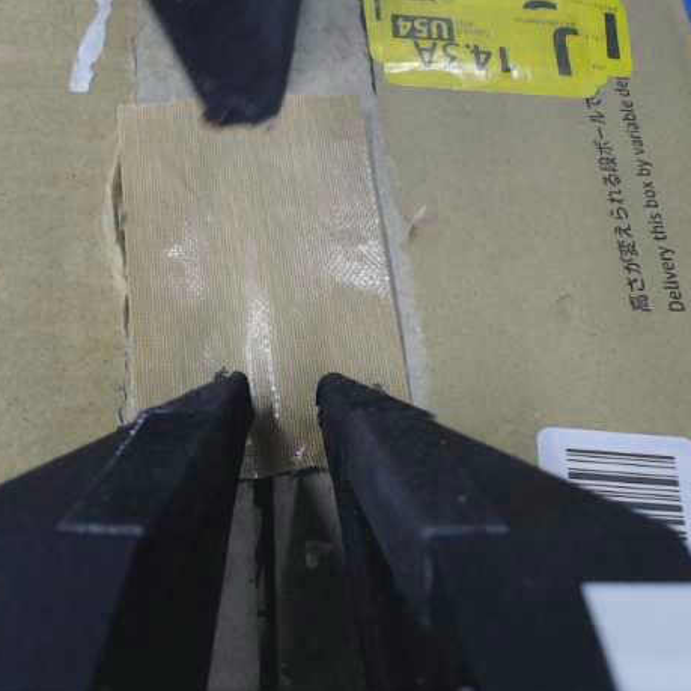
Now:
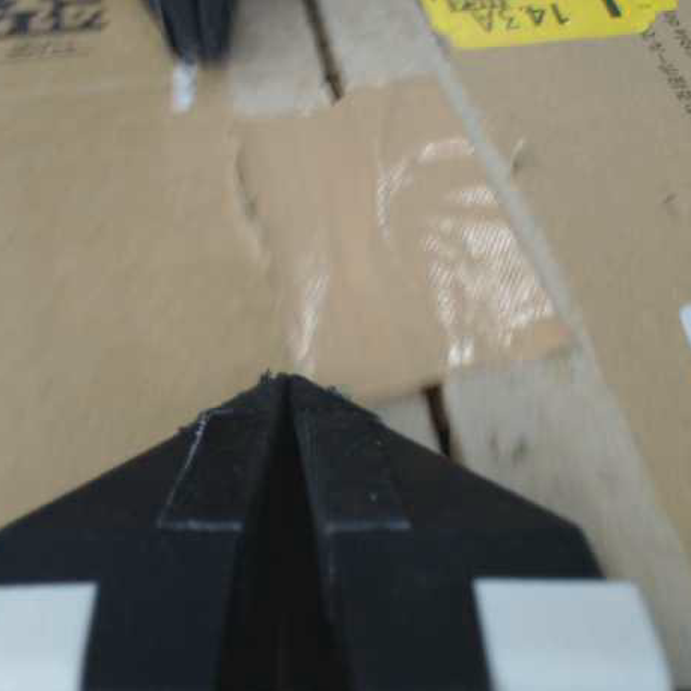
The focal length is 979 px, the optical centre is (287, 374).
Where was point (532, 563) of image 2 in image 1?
on the gripper
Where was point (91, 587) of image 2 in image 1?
on the gripper
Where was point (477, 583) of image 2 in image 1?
on the gripper
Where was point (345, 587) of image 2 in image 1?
on the gripper
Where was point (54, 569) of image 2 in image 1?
on the gripper
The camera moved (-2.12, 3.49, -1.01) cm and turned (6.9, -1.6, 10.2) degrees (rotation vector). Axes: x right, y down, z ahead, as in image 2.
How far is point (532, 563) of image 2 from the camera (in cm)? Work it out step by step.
Same point in image 1: it moves with the camera, so can't triangulate
Depth by eye ≈ 9.0 cm
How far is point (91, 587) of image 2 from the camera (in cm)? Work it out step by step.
Same point in image 1: it moves with the camera, so can't triangulate
Depth by eye ≈ 8.6 cm
